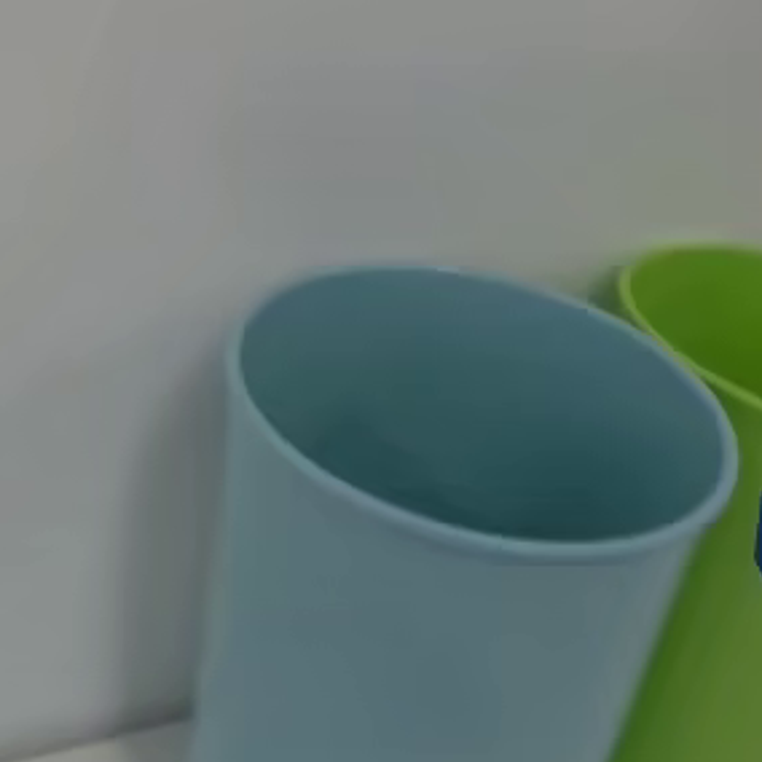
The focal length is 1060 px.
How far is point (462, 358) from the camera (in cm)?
41.6
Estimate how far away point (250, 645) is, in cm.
33.2
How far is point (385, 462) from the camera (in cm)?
42.8
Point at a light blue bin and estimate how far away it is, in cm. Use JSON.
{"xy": [438, 626], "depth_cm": 29.1}
